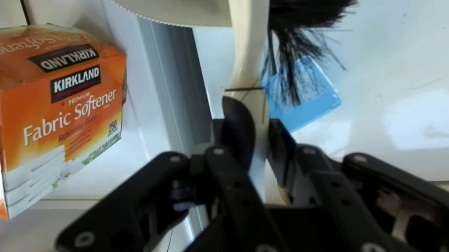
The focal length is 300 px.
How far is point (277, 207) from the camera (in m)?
0.096
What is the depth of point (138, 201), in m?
0.095
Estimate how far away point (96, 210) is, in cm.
9.1
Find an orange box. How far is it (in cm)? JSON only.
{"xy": [26, 80], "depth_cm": 24.1}
